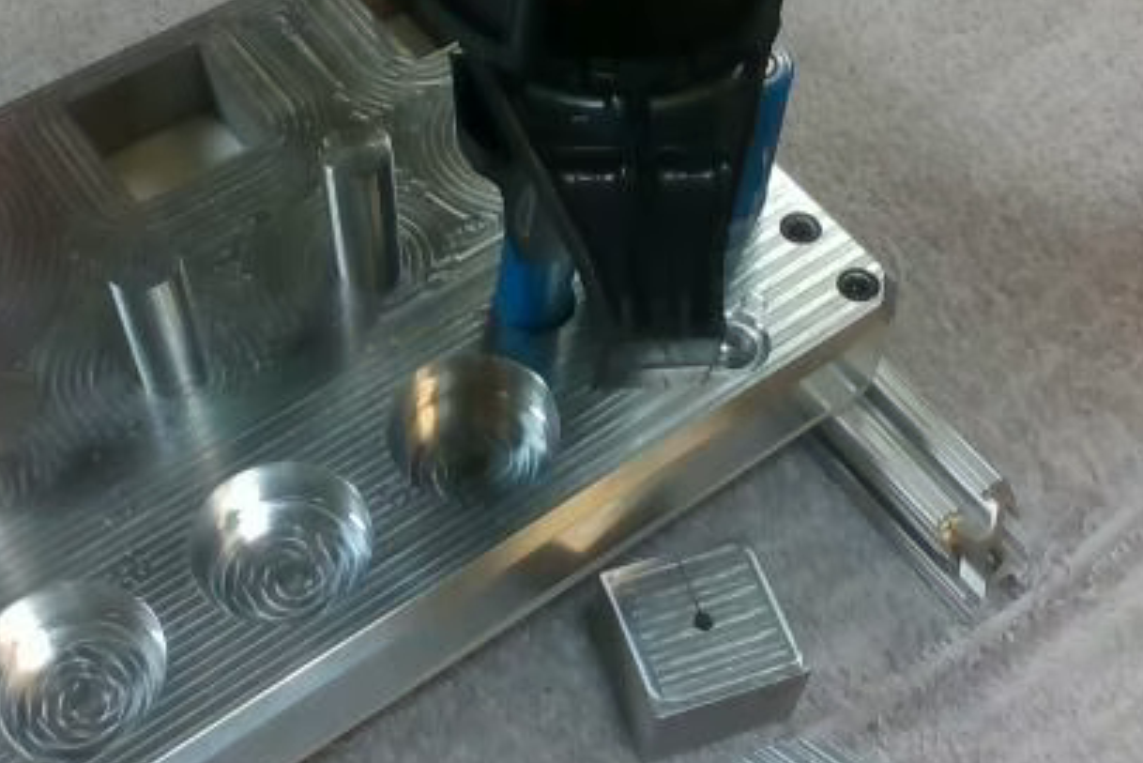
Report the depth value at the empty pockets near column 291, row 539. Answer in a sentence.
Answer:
Relative to the camera, the empty pockets near column 291, row 539 sits at a depth of 38.5 cm.
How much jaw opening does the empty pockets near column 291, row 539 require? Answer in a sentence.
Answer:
The empty pockets near column 291, row 539 has a width of 4.0 cm.
